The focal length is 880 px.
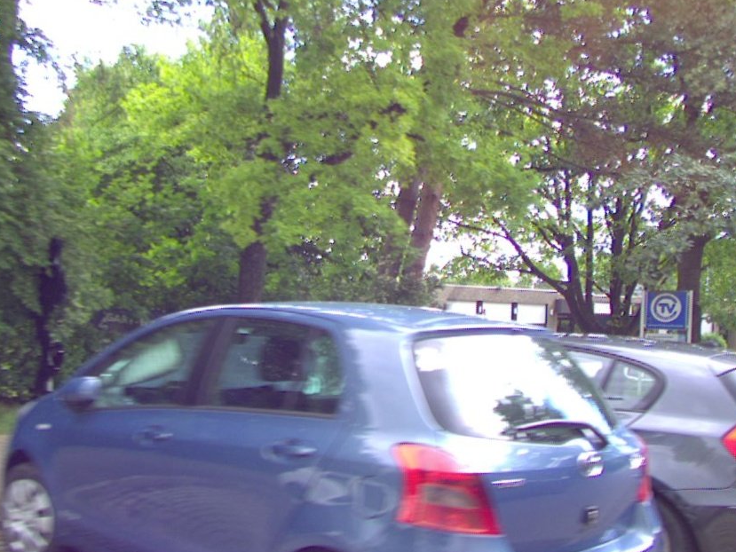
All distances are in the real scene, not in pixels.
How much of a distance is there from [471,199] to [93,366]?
8.36 m

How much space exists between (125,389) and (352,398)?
1559 millimetres

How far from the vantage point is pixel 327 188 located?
38.6ft

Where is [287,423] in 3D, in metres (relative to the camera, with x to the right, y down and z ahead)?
(-0.32, 0.55, 3.38)

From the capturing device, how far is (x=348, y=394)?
3.28m

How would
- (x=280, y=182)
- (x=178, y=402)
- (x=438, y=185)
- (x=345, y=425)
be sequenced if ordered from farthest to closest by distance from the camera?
1. (x=438, y=185)
2. (x=280, y=182)
3. (x=178, y=402)
4. (x=345, y=425)

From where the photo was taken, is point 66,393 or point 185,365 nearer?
point 185,365

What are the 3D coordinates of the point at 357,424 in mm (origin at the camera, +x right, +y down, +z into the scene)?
(-42, 517, 3174)

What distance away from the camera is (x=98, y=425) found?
4.25 metres

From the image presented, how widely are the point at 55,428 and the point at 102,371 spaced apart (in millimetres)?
439

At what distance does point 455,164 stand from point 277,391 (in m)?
8.74

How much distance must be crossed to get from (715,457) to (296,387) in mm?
2353

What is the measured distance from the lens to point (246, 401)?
3605mm

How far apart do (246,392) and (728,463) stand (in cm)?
258

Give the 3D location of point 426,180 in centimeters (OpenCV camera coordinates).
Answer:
(112, -180, 1804)

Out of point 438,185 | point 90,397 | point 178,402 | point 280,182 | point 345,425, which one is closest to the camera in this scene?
point 345,425

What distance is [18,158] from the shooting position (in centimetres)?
1115

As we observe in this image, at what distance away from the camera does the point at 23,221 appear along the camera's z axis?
1110 cm

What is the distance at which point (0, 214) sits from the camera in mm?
9709

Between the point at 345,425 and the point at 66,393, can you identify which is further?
the point at 66,393

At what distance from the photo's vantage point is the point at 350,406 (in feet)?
10.5

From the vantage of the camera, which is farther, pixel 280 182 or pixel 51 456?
pixel 280 182

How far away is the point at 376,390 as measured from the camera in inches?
127
